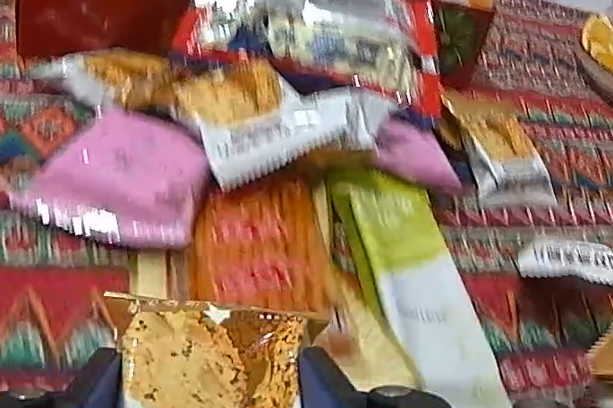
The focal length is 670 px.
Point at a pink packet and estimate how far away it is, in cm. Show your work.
Pixel: (130, 179)
Endpoints: (51, 159), (199, 199)
Span in pixels = sqrt((199 - 51)^2 + (199 - 159)^2) = 153 px
Real span: about 6.2 cm
Distance = focal length * real span / span in pixels = 670 * 6.2 / 153 = 27.2 cm
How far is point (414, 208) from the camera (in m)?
0.289
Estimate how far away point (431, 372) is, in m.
0.209
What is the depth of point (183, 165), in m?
0.278
